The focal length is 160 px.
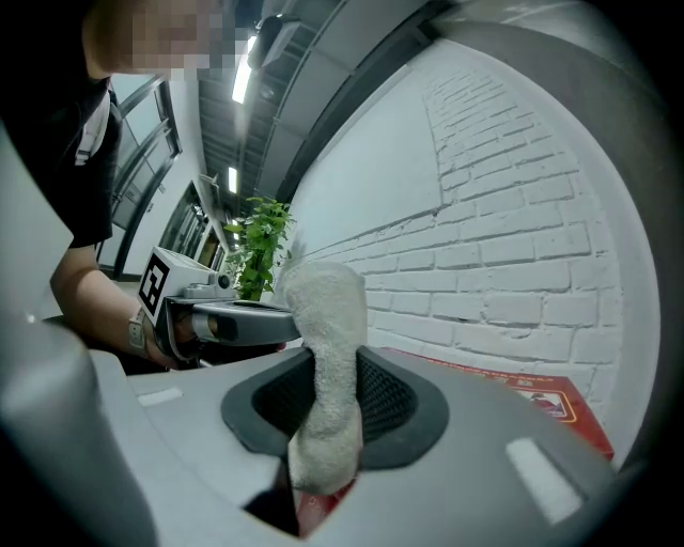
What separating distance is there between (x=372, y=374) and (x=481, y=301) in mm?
345

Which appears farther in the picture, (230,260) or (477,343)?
(230,260)

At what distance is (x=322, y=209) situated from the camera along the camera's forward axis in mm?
1305

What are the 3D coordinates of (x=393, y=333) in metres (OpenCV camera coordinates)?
(0.159, 0.193, 0.438)

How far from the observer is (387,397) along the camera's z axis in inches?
2.75

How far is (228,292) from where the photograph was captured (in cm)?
17.5

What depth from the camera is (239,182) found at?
389.7 cm

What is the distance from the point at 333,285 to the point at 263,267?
1461 millimetres

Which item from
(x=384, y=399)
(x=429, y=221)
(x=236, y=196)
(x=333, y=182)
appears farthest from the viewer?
(x=236, y=196)

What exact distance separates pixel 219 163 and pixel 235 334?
5.476 m

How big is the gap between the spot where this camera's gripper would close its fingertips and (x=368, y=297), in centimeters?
48.6

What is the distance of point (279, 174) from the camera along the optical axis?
3310mm

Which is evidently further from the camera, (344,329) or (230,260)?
(230,260)

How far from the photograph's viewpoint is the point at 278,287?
1.745 metres

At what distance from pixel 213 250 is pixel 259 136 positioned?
442.3 cm

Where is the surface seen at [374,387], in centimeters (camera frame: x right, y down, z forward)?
(2.1, 7.0, 8.1)

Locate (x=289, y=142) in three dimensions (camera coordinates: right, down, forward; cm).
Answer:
(-95.0, -237.2, 252.7)

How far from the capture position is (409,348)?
0.381 meters

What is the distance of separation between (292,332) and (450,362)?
36.0 centimetres

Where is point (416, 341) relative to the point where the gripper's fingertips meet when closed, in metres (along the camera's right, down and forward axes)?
(0.206, 0.137, 0.267)

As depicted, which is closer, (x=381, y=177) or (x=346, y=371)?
(x=346, y=371)

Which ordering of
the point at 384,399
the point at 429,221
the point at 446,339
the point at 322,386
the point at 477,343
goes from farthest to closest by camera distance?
the point at 429,221, the point at 446,339, the point at 477,343, the point at 322,386, the point at 384,399

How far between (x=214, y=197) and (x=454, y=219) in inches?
265.75

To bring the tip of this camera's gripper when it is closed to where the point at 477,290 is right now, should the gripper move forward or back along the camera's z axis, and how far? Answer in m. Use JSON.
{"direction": "forward", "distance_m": 0.185}

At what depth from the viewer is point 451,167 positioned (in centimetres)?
41.3

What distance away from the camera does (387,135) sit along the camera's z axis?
2.623 feet

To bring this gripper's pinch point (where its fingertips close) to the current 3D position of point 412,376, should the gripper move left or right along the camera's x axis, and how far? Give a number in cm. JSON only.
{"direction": "right", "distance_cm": 4.1}
